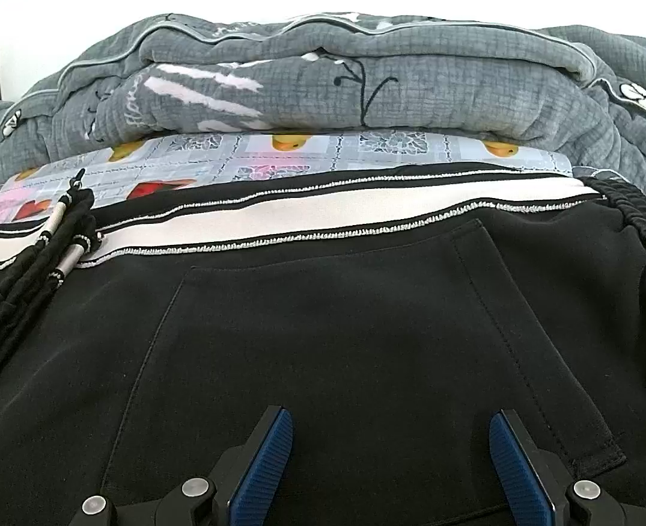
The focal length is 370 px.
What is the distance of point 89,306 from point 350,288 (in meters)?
0.148

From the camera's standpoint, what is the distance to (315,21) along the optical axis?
0.393 m

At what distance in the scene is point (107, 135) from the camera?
0.474 m

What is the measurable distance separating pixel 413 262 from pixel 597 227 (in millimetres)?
99

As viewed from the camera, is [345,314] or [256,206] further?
[256,206]

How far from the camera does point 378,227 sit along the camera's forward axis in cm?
19.9

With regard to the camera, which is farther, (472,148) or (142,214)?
(472,148)

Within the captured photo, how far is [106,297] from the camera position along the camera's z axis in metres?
0.185

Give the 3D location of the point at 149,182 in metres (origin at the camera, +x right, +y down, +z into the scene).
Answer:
(-0.199, -0.096, 0.385)

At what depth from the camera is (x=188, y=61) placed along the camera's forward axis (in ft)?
1.386

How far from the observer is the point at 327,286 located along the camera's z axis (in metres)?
0.172

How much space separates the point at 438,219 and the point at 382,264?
44 mm

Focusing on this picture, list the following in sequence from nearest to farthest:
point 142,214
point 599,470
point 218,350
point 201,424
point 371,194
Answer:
point 599,470 → point 201,424 → point 218,350 → point 371,194 → point 142,214

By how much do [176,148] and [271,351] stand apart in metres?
0.377

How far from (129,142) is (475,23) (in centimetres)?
47.3

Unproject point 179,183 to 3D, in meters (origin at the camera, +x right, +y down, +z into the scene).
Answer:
(-0.154, -0.087, 0.368)

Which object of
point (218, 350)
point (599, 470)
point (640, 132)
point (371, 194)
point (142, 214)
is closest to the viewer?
point (599, 470)

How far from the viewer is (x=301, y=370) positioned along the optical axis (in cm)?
13.9

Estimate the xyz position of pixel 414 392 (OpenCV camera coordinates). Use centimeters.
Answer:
(3.2, 4.6, 12.3)

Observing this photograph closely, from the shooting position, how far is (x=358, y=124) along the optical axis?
16.19 inches

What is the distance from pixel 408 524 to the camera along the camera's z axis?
0.288 feet

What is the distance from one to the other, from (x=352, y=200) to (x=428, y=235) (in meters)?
0.055
